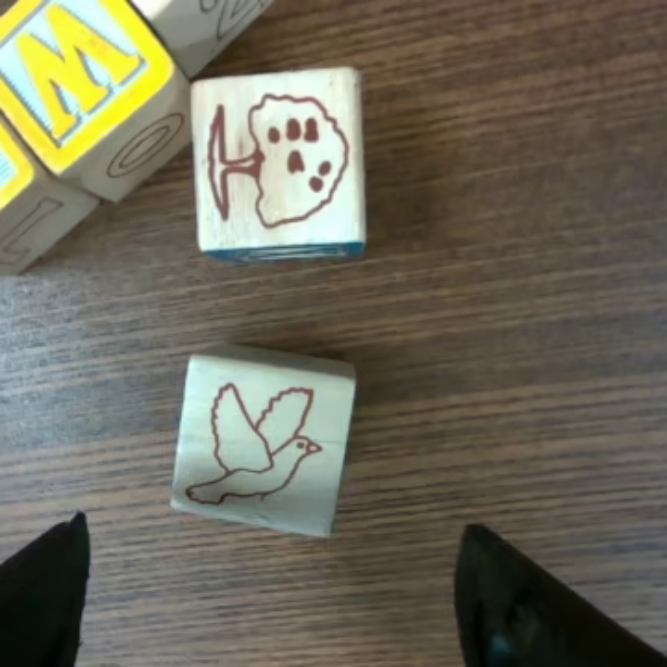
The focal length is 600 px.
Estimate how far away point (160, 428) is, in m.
0.14
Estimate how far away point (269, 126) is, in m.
0.10
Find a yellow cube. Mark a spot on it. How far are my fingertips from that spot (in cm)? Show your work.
Where the fingertips would meet: pixel (270, 552), depth: about 9.5 cm
Yellow cube: pixel (75, 67), depth: about 10.8 cm
Ahead = object depth - fingertip depth = 10.8 - 9.5 = 1.3 cm
Right of the fingertips: about -3.5 cm
Down from the fingertips: about -8.2 cm
Straight-line distance = sqrt(ahead^2 + right^2 + down^2) = sqrt(1.3^2 + (-3.5)^2 + (-8.2)^2) = 9.0 cm
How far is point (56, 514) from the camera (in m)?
0.14
